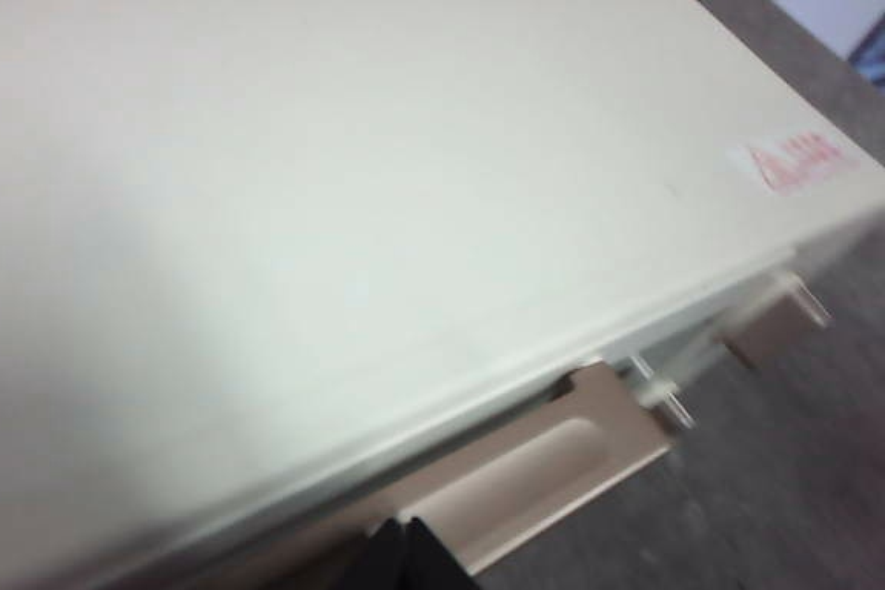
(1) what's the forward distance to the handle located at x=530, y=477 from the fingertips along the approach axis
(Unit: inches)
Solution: 0.8
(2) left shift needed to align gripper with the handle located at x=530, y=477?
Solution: no
